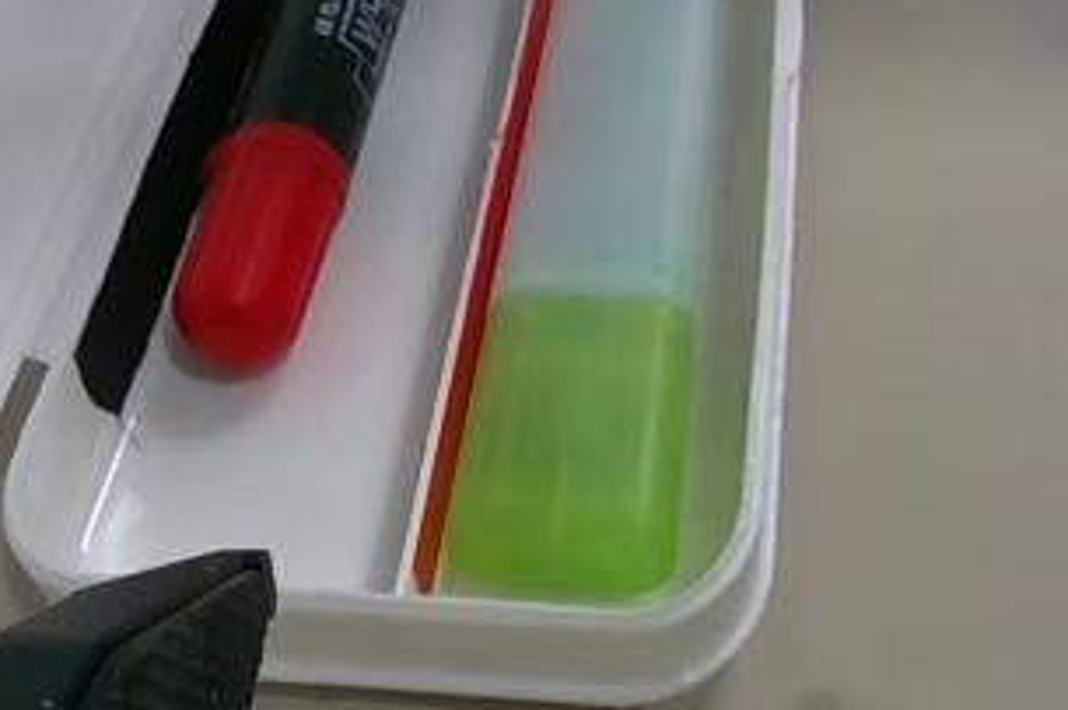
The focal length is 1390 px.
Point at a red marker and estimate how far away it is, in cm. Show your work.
Location: (281, 166)
Opposite edges: (259, 52), (376, 91)
Span in pixels = √((376 - 259)² + (91 - 52)²) = 123 px
Real span ≈ 1.6 cm
Distance from the camera = focal length × real span / span in pixels = 1390 × 1.6 / 123 = 18.1 cm
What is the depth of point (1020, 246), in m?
0.194
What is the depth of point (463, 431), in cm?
16.4
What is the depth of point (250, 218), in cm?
17.4
